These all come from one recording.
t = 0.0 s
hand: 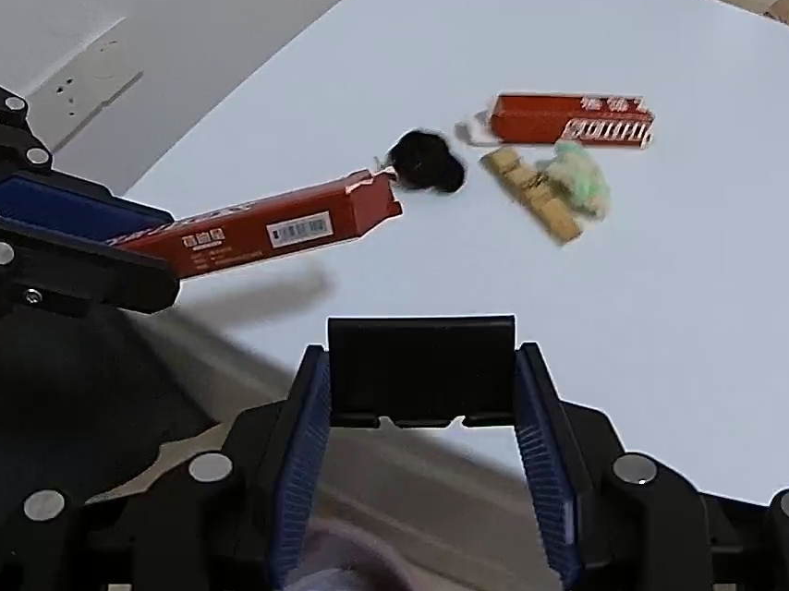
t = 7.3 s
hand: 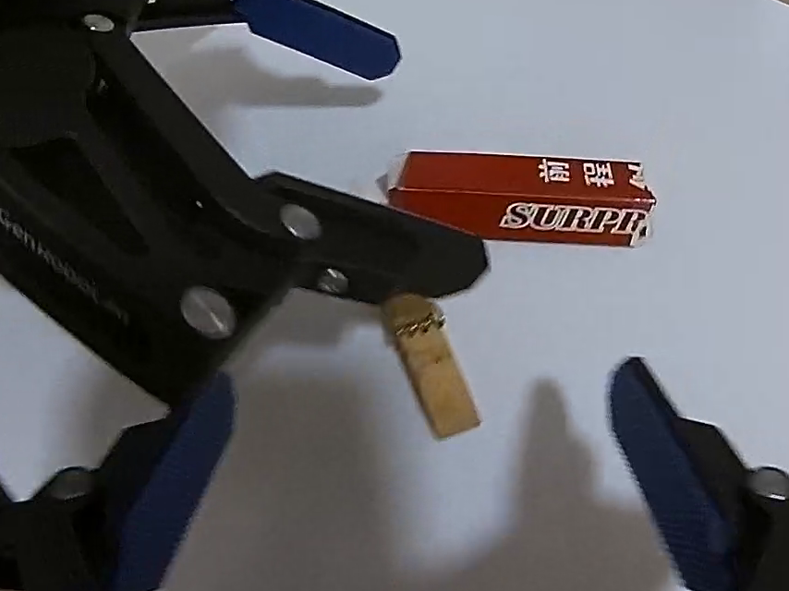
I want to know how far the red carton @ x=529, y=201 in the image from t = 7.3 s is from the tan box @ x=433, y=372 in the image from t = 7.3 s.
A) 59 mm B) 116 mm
A

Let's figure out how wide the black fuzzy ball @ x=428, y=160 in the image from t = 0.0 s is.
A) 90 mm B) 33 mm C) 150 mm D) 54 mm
B

